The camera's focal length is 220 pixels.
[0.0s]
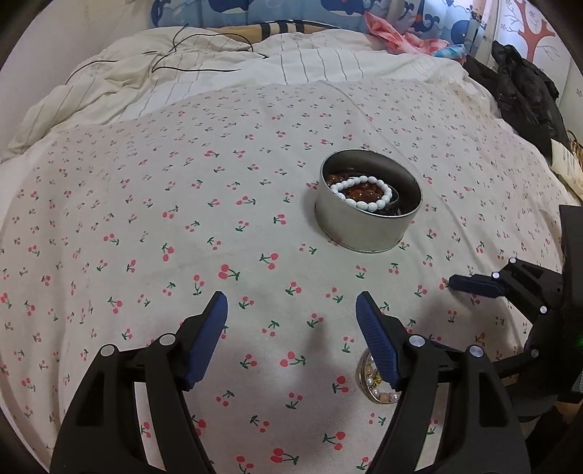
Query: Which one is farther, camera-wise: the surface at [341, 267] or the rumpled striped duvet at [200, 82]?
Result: rumpled striped duvet at [200, 82]
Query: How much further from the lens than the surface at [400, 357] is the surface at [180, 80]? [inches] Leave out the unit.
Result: 14.9
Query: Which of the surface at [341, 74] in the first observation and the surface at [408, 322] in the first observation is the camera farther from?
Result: surface at [341, 74] in the first observation
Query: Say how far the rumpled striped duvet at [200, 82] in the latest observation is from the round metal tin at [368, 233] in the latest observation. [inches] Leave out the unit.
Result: 20.7
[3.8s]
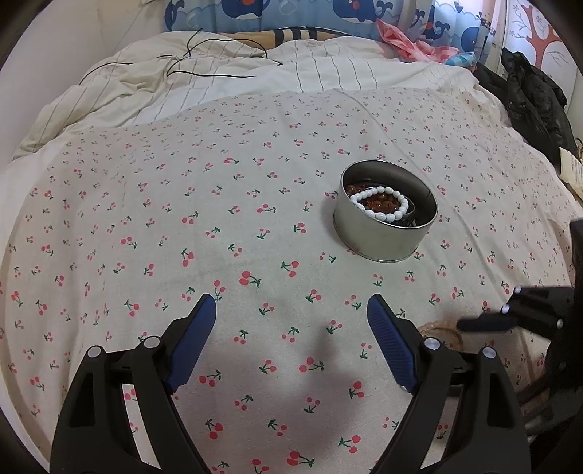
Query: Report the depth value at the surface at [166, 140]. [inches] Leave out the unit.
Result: 12.7
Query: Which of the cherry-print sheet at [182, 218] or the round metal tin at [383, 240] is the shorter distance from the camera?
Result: round metal tin
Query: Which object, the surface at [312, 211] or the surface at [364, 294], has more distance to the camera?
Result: surface at [312, 211]
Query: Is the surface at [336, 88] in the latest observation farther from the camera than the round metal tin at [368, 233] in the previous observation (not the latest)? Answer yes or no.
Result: yes
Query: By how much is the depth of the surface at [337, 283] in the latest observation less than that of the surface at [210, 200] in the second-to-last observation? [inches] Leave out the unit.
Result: 1.3
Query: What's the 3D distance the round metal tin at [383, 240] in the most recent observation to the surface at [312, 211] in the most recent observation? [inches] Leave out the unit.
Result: 3.2
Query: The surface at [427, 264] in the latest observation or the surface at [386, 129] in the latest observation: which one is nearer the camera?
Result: surface at [427, 264] in the latest observation
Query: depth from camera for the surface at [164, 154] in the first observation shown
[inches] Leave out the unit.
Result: 10.1
